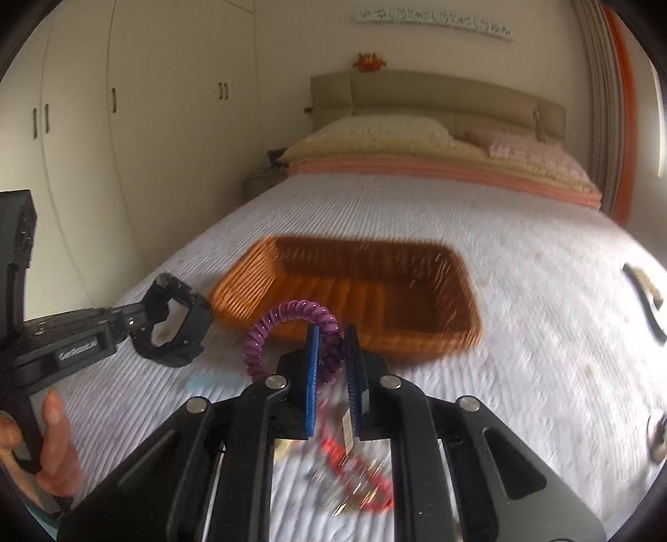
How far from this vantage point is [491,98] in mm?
1147

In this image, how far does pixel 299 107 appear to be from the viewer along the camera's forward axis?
1671 mm

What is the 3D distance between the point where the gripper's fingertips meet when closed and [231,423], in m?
0.072

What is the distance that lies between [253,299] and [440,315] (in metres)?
0.238

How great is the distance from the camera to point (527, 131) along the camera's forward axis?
116.4cm

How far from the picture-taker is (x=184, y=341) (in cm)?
14.0

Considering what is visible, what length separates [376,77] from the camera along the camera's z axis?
4.293ft

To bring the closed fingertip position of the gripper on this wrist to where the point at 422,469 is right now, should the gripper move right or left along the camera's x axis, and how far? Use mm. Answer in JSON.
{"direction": "right", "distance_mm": 20}

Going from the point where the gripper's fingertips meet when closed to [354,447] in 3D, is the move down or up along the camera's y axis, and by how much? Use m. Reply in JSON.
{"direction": "down", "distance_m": 0.112}

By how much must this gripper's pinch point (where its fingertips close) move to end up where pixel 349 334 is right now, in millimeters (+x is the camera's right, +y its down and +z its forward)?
(7, -8, -16)

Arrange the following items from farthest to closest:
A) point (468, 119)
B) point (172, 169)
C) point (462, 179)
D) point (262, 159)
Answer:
1. point (262, 159)
2. point (468, 119)
3. point (172, 169)
4. point (462, 179)

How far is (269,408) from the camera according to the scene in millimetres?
70

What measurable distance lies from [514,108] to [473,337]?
182.7 centimetres

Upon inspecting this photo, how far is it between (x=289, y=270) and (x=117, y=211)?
1.006 meters

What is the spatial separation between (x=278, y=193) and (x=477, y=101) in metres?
1.434

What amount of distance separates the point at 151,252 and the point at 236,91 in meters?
1.269

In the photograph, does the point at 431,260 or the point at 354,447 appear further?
the point at 431,260

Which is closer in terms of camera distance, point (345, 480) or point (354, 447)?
point (345, 480)

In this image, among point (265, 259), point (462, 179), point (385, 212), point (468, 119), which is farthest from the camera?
point (468, 119)

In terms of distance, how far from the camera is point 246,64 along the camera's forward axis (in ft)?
4.655

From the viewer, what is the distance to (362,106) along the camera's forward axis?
1.431m

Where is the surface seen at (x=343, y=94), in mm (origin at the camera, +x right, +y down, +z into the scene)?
(75, -1163, 1408)

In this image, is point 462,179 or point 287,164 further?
point 287,164

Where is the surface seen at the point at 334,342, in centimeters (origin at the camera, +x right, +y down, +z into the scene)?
(0.1, 3.4, 11.9)

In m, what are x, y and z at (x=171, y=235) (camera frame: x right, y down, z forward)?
(-0.860, -0.190, 1.175)

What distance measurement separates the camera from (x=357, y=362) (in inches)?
3.63

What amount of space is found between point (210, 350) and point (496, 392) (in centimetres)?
32.7
